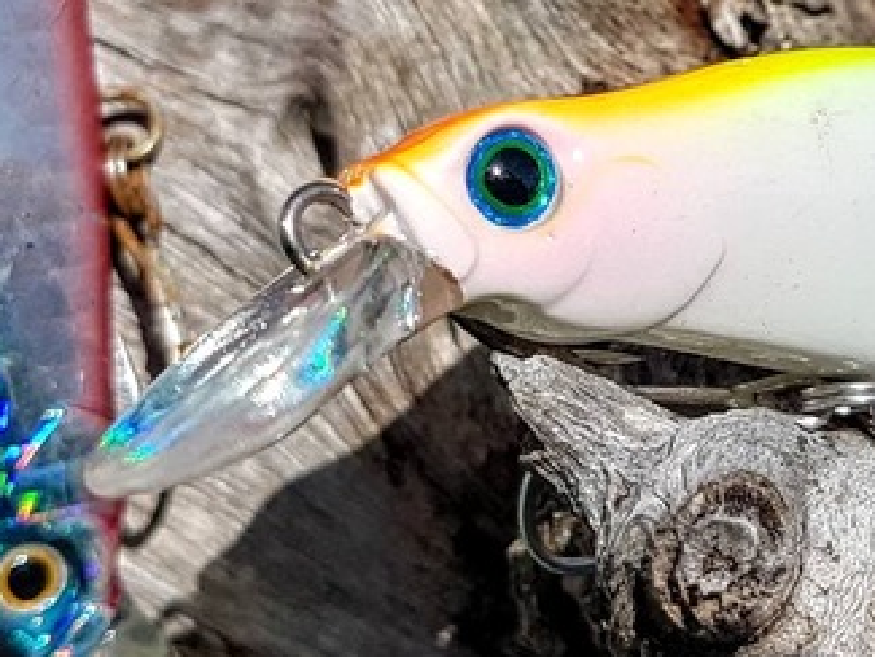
[request] If I drew a straight line from the wood knot at (725, 561) to the fishing lure at (811, 243), how long would it be? Round it.
[reply] 0.03 m
[request] I want to know how far the fishing lure at (811, 243) is from the camera. Round it.
[reply] 0.22 m
[request] What distance separates the wood knot at (725, 561) from the camera? Round it.
[reply] 0.20 m
